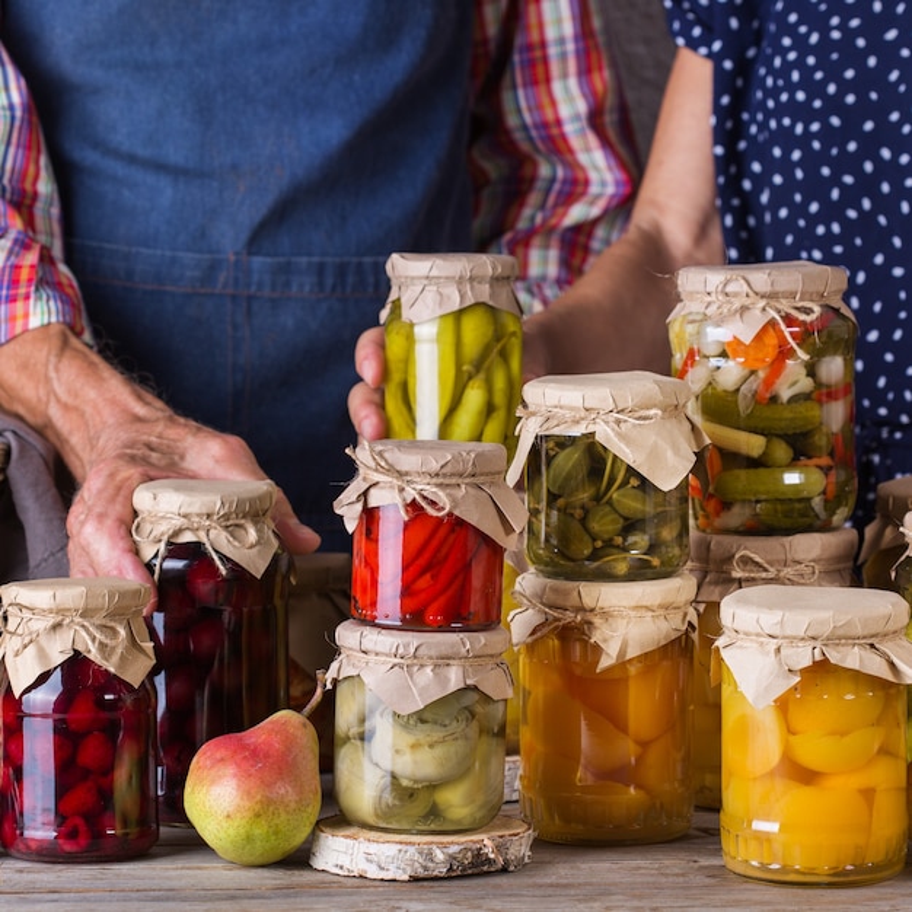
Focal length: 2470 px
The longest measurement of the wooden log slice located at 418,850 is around eleven centimetres.
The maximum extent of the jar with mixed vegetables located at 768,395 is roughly fourteen centimetres.
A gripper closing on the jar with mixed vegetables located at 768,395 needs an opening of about eight centimetres.
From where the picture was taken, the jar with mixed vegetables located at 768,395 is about one hundred thirty-two centimetres away.
